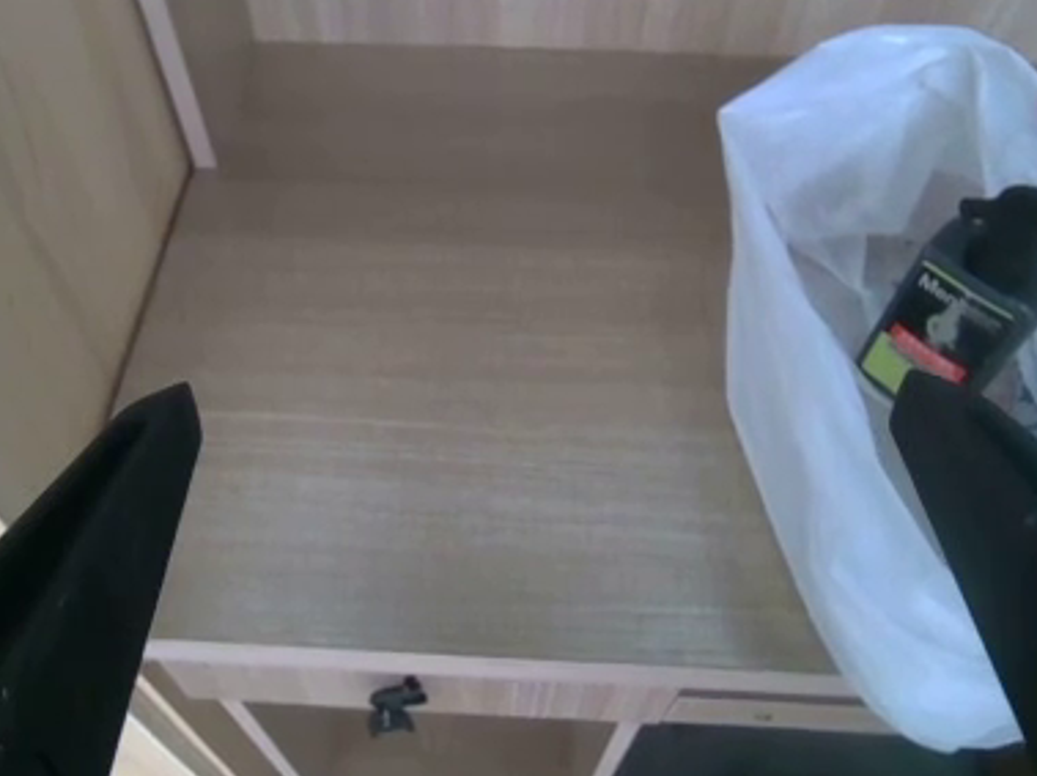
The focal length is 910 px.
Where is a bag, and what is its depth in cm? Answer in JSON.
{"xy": [912, 119], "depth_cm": 48.7}
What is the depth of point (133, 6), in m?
0.491
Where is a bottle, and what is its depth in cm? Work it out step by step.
Position in the image: (980, 292)
Opposite edges: (919, 252), (1023, 342)
Size in pixels = sqrt((1023 - 919)**2 + (342 - 252)**2) = 138 px
True size ~ 6.2 cm
Distance = focal length * true size / size in pixels = 910 * 6.2 / 138 = 40.9 cm
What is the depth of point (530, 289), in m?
0.532
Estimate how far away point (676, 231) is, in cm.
55.9
